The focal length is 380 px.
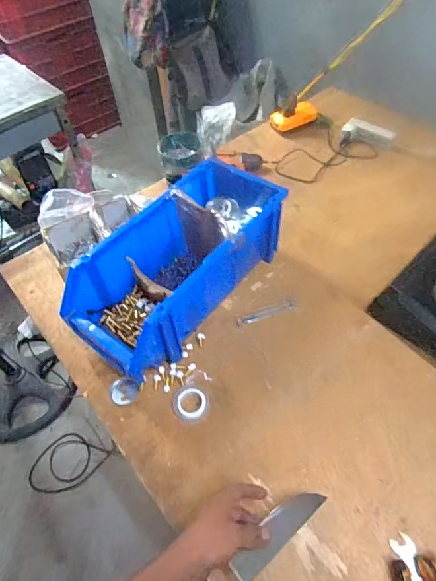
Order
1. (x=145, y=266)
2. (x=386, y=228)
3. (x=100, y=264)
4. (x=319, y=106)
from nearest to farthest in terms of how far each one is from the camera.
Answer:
1. (x=100, y=264)
2. (x=145, y=266)
3. (x=386, y=228)
4. (x=319, y=106)

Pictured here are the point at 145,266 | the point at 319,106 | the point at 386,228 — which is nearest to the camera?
the point at 145,266

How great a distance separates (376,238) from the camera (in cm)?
88.5

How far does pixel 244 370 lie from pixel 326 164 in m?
0.67

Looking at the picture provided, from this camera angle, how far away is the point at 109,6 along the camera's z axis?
1826mm

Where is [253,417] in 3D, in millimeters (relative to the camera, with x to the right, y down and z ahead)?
(62, 224, 657)

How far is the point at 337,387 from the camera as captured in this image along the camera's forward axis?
677 mm

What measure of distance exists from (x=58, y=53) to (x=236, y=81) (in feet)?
4.87

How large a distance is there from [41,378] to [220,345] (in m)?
1.14

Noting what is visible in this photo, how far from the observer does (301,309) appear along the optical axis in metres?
0.78

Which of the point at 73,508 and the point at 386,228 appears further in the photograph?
the point at 73,508

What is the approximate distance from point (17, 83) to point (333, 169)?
4.773 feet

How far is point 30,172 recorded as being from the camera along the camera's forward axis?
184.6 cm

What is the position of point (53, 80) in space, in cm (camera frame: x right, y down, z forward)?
(-103.9, -132.4, 239.9)

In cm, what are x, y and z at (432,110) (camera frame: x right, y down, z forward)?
(64.5, -54.1, 115.6)

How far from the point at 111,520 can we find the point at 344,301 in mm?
1178

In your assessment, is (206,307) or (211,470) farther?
(206,307)

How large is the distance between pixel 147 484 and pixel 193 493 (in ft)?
0.25

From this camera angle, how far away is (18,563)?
1.23m

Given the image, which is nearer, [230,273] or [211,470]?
[211,470]

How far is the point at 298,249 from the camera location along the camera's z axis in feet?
2.86

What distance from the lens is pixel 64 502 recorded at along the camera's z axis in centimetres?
133.9

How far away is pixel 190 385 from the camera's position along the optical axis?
0.68 m
